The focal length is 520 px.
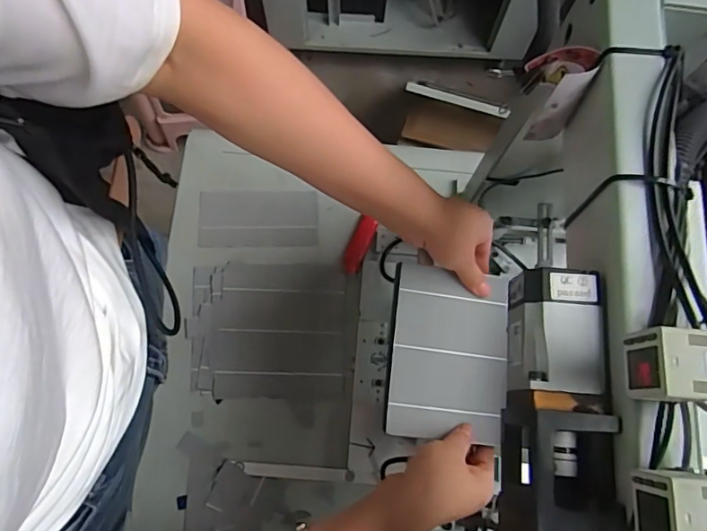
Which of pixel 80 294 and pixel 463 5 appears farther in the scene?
pixel 463 5

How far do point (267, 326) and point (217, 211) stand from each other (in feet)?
0.56

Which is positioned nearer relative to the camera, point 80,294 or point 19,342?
point 19,342

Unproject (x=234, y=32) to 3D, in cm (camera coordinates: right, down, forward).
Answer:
(-7.0, -13.7, 30.8)

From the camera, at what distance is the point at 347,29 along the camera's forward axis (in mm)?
1506

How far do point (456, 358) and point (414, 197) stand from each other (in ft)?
0.58

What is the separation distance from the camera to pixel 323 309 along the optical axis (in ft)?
2.17

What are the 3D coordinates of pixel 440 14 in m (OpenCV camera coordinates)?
(0.246, -0.704, 1.468)

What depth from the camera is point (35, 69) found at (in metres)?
0.26

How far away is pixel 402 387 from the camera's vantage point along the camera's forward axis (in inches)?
18.59

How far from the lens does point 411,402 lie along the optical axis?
1.543ft

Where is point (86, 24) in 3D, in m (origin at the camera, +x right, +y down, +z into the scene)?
(-0.125, -0.113, 0.246)

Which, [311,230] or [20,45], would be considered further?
[311,230]

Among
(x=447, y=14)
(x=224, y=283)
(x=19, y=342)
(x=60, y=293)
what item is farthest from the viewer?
(x=447, y=14)

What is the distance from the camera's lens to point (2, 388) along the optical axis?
0.711ft

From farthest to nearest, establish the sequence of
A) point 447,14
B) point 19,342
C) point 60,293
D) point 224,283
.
point 447,14, point 224,283, point 60,293, point 19,342

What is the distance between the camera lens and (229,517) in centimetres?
60.3

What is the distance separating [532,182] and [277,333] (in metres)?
0.35

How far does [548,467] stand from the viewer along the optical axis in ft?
0.86

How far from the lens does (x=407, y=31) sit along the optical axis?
148.9 centimetres

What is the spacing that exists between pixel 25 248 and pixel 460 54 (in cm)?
144.7

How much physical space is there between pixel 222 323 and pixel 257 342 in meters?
0.05

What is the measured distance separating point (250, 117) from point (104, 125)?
115 millimetres
